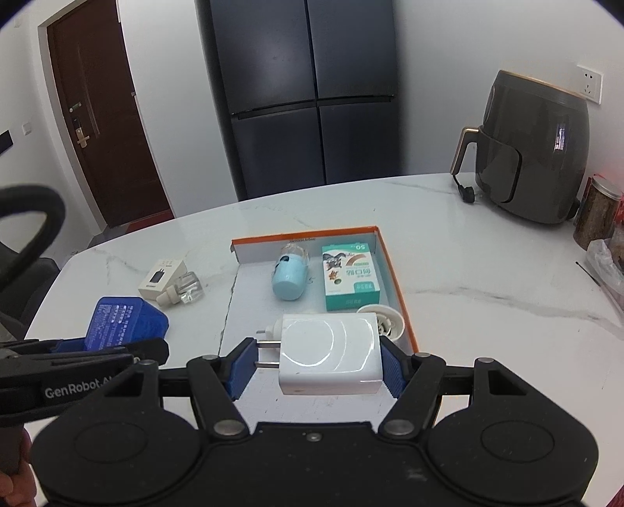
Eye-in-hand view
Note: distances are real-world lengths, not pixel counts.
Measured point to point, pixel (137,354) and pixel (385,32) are 57 in apart.
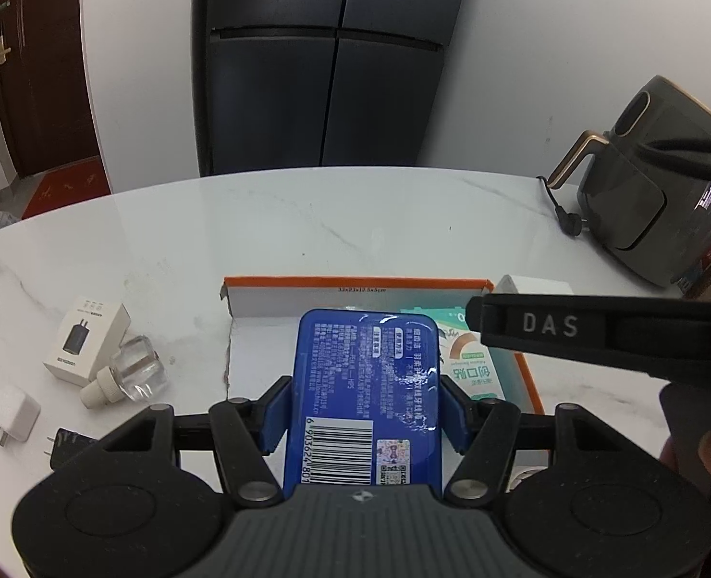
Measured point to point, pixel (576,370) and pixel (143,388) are 15 in apart.
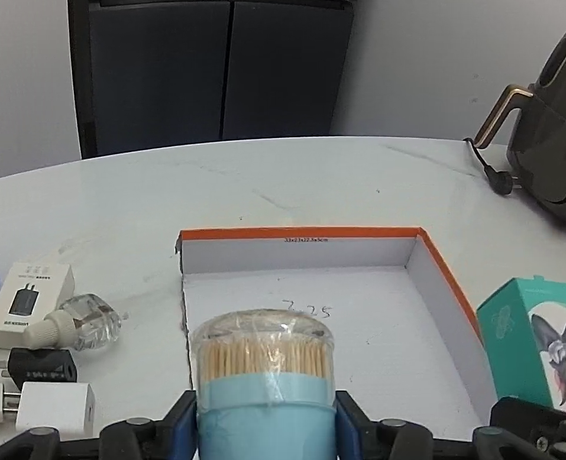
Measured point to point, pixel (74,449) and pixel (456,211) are 21 in apart.
